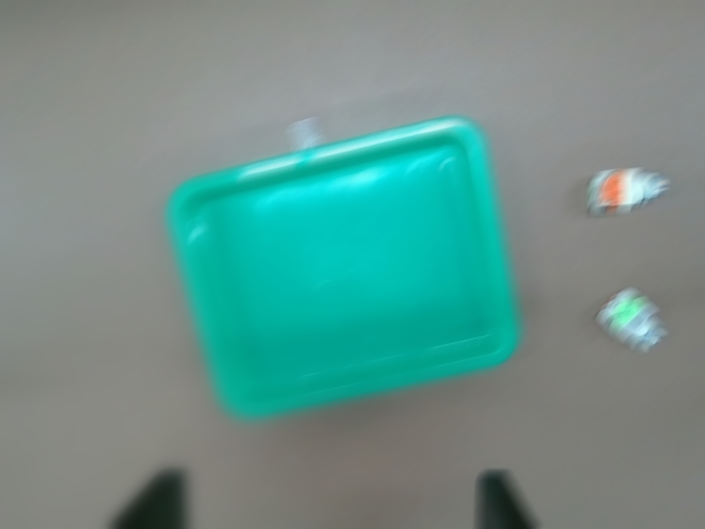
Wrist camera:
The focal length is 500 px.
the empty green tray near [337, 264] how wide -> 330 millimeters
